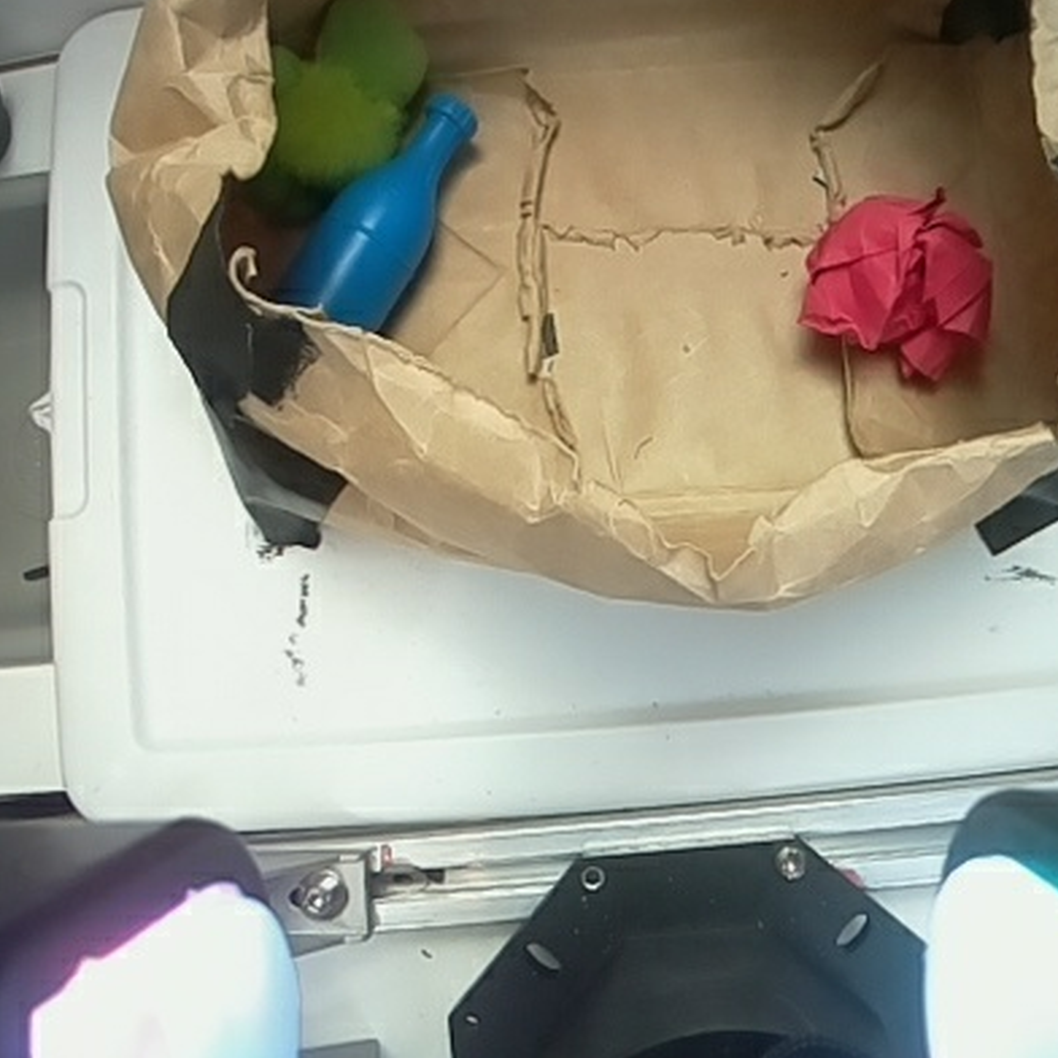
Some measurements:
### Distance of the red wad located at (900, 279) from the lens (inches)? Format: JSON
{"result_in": 9.8}

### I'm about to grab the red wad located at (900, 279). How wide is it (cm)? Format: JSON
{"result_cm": 5.5}

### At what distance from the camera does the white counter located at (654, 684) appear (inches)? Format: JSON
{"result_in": 11.3}

